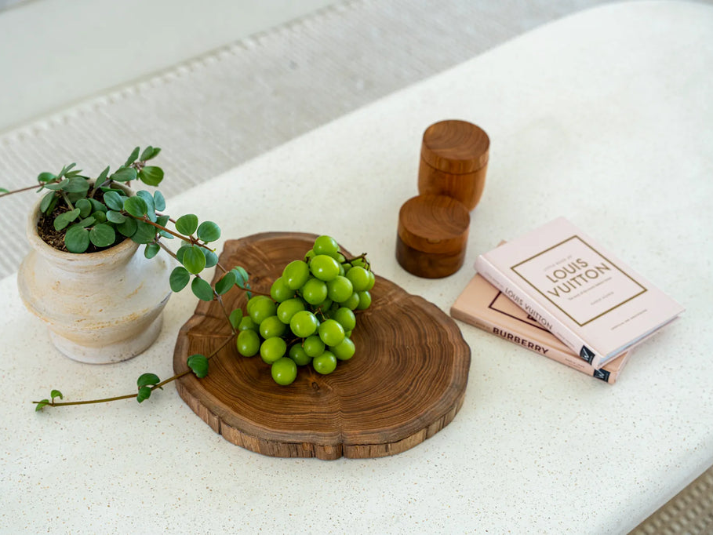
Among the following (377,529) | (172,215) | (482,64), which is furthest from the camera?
(482,64)

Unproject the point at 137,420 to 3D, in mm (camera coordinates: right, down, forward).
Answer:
(-232, 162, 805)

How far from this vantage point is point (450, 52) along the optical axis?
2026 mm

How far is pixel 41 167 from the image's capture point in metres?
1.60

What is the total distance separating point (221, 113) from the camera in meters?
1.80

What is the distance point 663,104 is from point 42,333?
1.00 meters

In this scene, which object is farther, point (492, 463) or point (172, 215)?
point (172, 215)

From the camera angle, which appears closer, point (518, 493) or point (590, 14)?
point (518, 493)

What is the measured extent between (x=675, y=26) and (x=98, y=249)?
116 centimetres

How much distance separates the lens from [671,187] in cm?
111

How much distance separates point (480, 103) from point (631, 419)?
24.1 inches

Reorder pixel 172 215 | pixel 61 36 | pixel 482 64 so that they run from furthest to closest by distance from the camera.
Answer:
pixel 61 36 > pixel 482 64 > pixel 172 215

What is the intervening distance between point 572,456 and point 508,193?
1.41 feet

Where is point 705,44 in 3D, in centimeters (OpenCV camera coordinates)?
(62, -40, 138)

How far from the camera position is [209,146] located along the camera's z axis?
1714mm

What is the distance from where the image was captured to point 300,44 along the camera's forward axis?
201cm

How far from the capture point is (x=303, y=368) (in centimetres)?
82

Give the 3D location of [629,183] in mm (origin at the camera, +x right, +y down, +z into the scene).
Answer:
(395, -121, 1111)

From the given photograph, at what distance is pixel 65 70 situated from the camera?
1701mm

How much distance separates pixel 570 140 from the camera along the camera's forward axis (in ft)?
3.88

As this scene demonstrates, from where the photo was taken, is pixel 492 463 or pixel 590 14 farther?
pixel 590 14

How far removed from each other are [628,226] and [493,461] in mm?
435

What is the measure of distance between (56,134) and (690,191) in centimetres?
130
